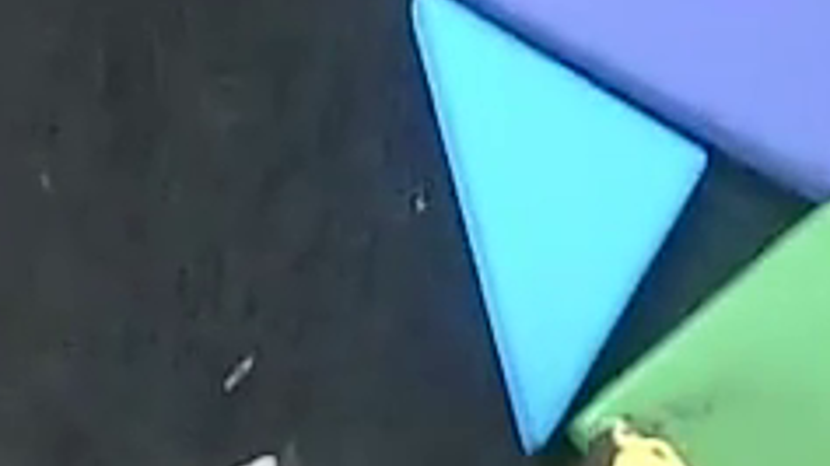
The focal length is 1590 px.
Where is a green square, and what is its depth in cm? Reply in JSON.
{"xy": [821, 394], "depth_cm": 15.4}
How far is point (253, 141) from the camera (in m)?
0.17
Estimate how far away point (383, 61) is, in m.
0.17
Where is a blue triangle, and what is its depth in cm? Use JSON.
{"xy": [572, 183], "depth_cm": 15.9}
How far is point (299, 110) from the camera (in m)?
0.17
